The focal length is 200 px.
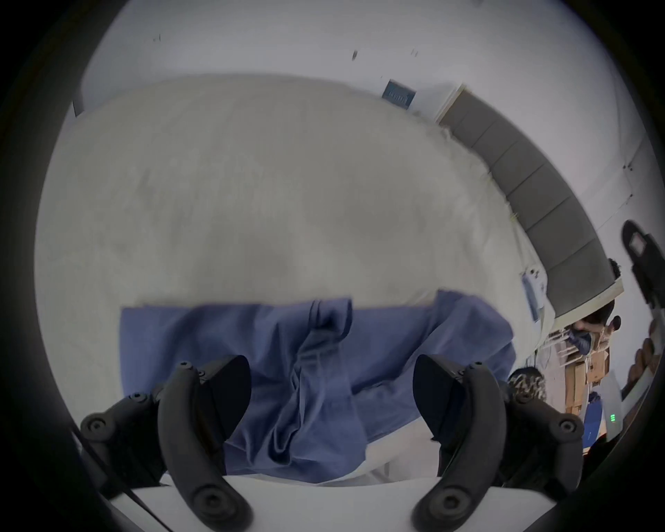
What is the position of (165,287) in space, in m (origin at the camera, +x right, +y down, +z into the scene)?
(-0.160, 0.020, 0.142)

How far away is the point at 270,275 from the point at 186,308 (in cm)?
8.7

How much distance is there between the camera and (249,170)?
0.757 feet

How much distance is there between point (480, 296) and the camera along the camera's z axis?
292 mm

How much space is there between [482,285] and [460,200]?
0.22 m

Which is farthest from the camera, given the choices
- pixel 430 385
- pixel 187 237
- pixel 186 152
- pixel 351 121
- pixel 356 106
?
pixel 356 106

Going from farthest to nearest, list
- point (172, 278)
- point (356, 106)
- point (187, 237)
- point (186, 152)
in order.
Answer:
point (356, 106)
point (186, 152)
point (187, 237)
point (172, 278)

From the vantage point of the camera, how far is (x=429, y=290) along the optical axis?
0.25 m

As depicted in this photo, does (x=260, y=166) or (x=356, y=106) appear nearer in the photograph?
(x=260, y=166)

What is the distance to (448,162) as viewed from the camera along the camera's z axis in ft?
1.63

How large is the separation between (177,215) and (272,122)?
261mm

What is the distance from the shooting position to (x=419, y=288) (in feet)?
0.81

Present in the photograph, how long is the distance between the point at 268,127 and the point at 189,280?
0.30 metres

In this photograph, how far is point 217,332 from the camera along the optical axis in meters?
0.14

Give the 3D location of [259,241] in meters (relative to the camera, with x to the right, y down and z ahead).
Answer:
(-0.077, -0.027, 0.197)

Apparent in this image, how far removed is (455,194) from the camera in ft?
1.34

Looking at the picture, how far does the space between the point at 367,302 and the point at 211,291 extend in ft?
0.53

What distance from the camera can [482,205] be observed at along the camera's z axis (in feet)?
1.47

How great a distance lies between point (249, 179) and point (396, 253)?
0.22 metres

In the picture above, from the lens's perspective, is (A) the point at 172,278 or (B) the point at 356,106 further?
(B) the point at 356,106

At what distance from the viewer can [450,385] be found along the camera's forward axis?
0.06 m

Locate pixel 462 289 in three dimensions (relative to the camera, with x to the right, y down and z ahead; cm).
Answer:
(21.5, 3.8, 27.9)

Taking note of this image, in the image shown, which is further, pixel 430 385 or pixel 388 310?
pixel 388 310
